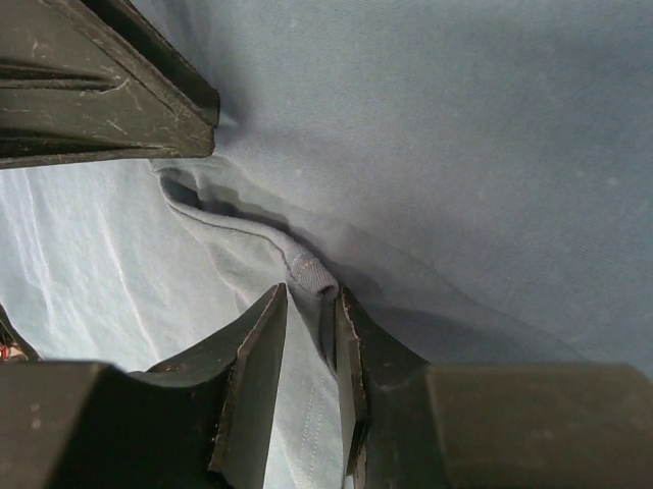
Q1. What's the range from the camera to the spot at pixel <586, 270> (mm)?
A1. 104 millimeters

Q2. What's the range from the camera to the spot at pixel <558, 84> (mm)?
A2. 97 millimeters

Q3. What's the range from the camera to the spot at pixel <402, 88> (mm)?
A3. 120 millimeters

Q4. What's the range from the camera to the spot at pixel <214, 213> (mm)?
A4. 176 millimeters

